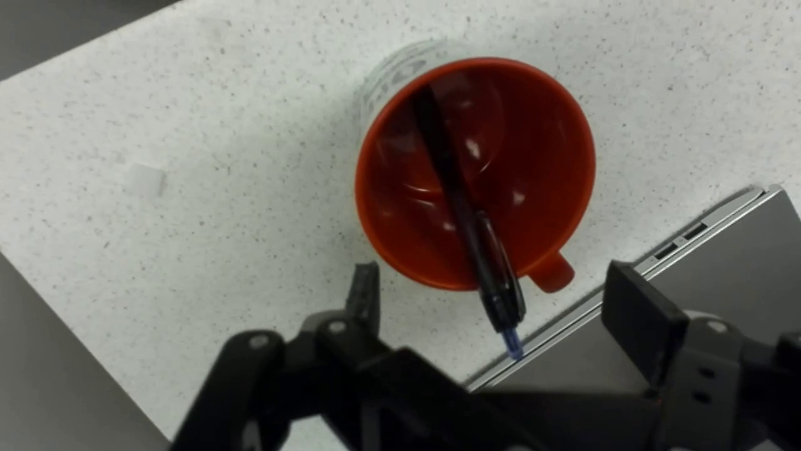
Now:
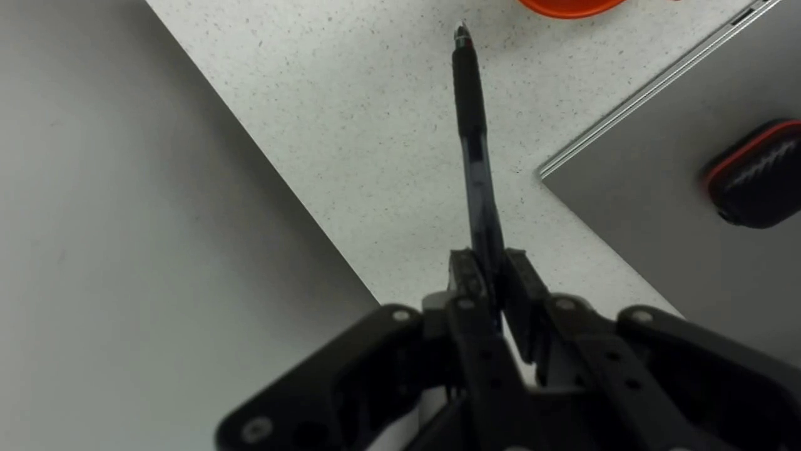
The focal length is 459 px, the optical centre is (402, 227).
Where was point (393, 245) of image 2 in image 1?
out of view
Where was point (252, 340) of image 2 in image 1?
out of view
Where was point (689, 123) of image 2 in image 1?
[620, 353]
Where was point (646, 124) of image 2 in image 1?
[575, 353]
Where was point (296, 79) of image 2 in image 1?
[155, 286]
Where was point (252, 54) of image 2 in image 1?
[95, 256]
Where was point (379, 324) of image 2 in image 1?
on the gripper
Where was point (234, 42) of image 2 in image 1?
[70, 241]
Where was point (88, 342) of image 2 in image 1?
out of view
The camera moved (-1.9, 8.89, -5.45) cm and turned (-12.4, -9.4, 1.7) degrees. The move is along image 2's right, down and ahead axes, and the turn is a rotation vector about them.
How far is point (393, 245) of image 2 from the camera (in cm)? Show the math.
Same point in image 1: out of view, so can't triangulate
Depth ~ 43.9 cm
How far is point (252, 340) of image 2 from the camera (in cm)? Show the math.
Same point in image 1: out of view, so can't triangulate
Depth ~ 48.0 cm
